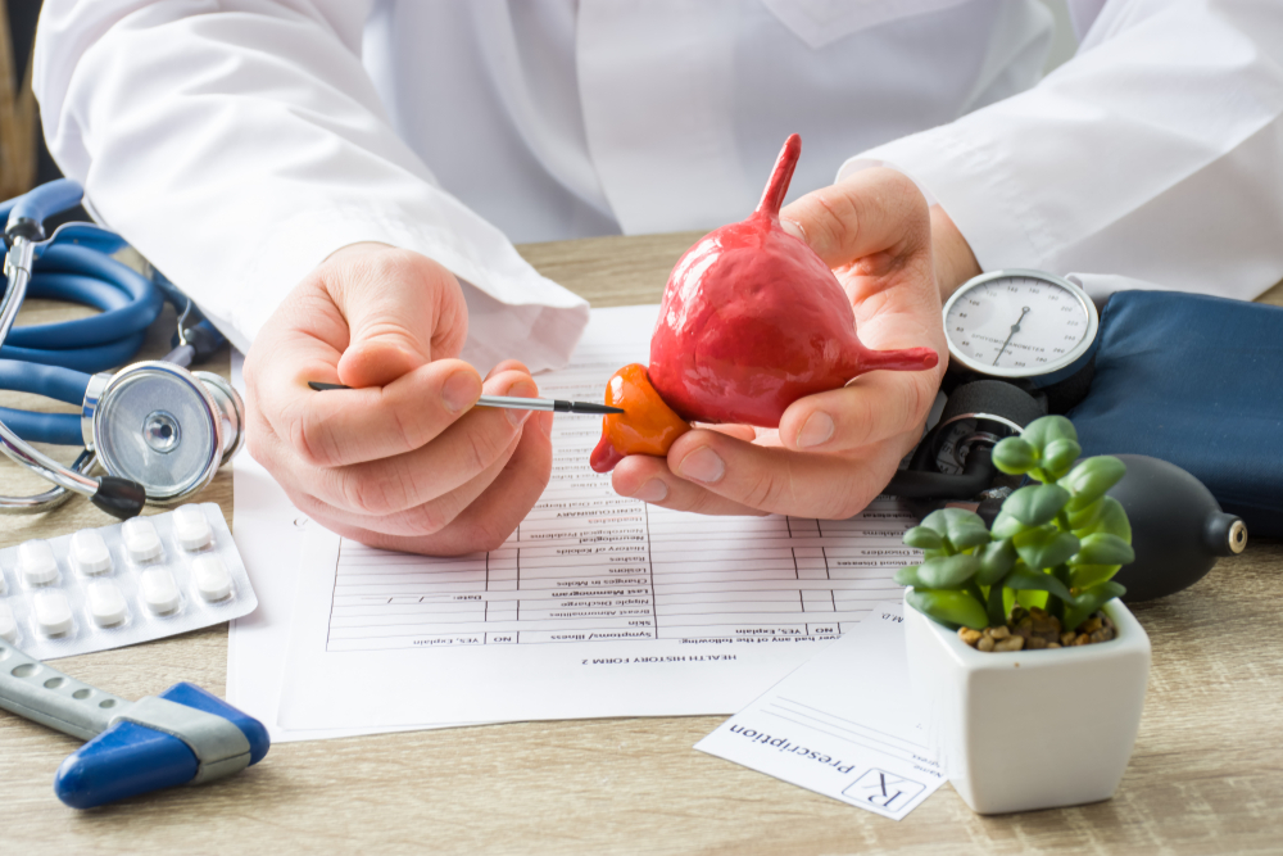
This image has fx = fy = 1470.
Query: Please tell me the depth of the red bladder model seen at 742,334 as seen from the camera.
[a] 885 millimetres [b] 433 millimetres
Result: [b] 433 millimetres
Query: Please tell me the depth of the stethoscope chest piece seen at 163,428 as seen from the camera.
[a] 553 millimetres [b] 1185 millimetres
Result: [a] 553 millimetres
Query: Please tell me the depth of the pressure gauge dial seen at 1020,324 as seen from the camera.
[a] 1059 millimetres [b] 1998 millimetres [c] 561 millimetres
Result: [c] 561 millimetres
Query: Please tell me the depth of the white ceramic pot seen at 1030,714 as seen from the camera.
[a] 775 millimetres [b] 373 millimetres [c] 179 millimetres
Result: [b] 373 millimetres
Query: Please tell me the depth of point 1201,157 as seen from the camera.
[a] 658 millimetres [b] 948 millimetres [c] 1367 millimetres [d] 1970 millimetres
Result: [a] 658 millimetres
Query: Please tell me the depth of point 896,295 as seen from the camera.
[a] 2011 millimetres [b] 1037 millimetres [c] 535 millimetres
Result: [c] 535 millimetres
